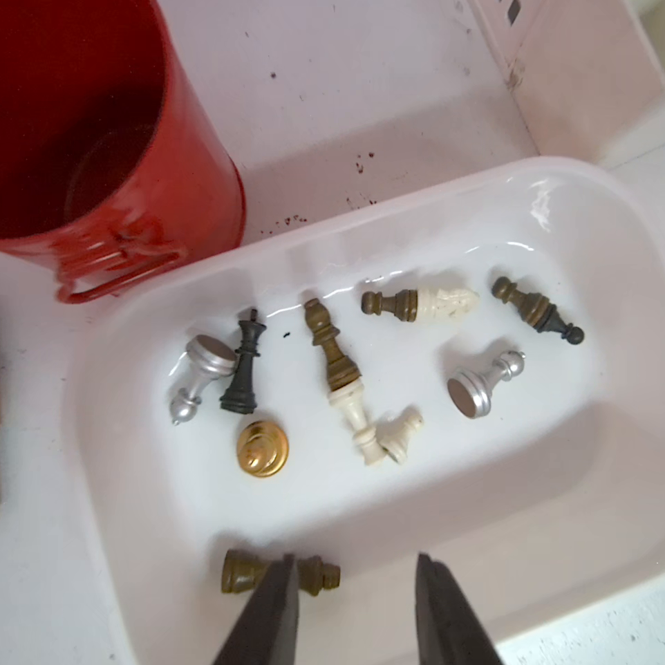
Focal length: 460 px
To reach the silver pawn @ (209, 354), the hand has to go left.
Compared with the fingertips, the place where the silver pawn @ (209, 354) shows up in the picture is higher.
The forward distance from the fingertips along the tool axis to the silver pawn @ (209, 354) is 13 cm.
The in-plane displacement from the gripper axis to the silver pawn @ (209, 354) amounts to 7 cm left and 2 cm down.
